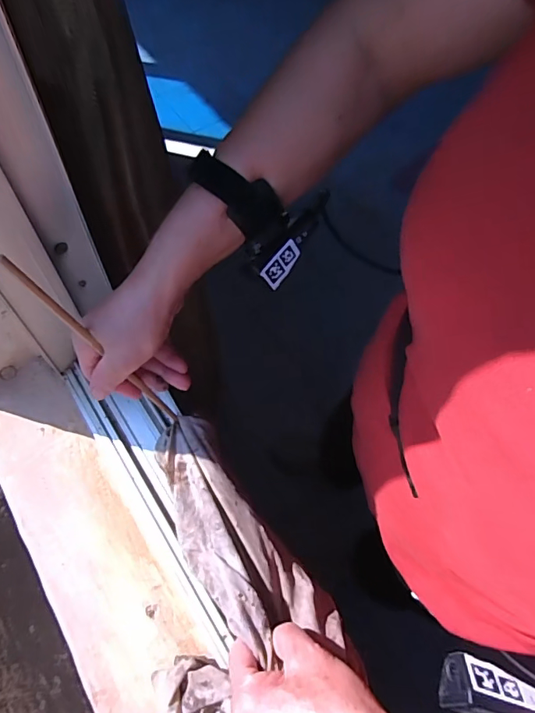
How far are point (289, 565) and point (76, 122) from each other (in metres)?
0.437

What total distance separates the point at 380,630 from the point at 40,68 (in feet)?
4.152

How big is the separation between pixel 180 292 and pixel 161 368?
0.282 ft

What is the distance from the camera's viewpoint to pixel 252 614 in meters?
0.333

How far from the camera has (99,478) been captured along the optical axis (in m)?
0.467

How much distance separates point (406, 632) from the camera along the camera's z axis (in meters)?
1.133

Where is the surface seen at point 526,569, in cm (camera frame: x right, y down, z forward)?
(9.7, 8.1, 18.2)

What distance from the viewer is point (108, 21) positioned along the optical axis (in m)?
0.386

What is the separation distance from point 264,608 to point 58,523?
230 mm

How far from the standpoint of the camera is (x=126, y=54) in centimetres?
42.4

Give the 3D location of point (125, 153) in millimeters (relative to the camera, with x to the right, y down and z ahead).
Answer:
(-147, -206, 478)

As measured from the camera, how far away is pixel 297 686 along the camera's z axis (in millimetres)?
278

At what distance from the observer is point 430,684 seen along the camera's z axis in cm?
104.0

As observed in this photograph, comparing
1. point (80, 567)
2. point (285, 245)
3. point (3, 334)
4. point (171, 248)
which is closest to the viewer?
point (171, 248)

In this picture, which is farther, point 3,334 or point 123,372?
point 3,334

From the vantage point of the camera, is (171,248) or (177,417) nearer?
(171,248)

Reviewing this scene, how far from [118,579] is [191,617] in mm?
77

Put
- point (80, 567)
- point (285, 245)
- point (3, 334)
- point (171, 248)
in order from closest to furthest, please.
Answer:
point (171, 248), point (285, 245), point (80, 567), point (3, 334)

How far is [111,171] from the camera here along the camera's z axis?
0.475 m

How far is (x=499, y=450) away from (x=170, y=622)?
13.59 inches

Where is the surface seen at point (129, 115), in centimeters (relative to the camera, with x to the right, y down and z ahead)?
(-13.7, -23.4, 46.0)

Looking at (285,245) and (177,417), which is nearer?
(285,245)

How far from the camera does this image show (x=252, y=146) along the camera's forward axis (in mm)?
336
